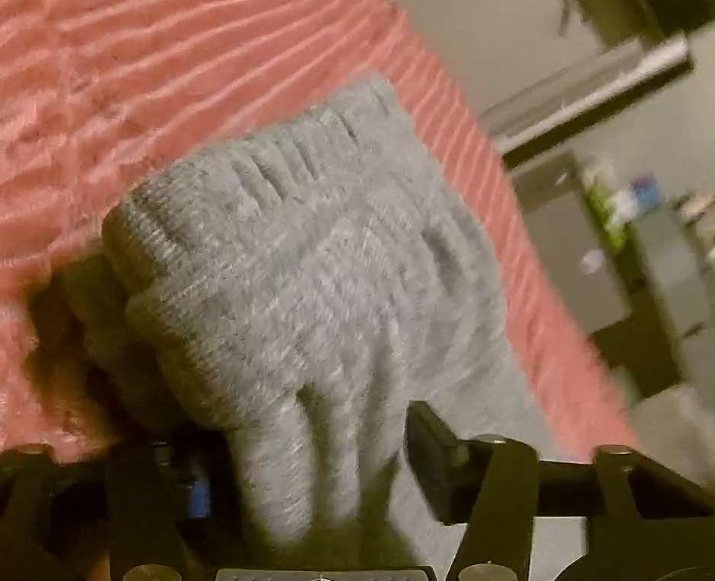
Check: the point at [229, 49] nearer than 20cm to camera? No.
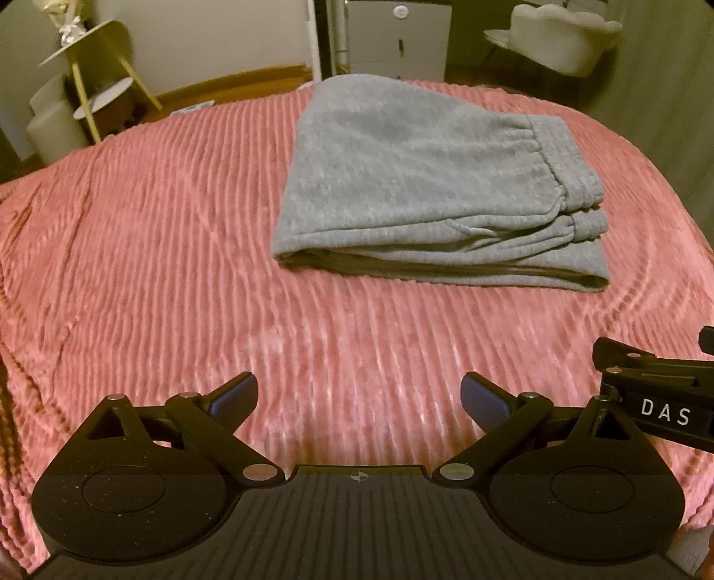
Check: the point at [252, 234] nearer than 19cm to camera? No.
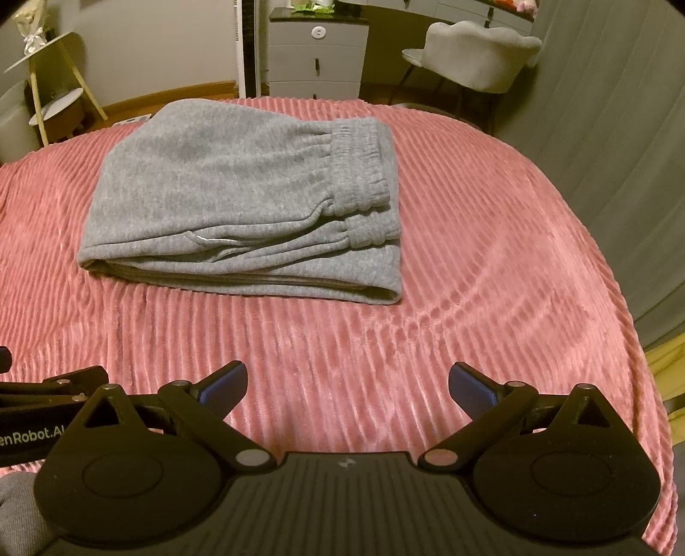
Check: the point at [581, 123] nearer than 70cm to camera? No.
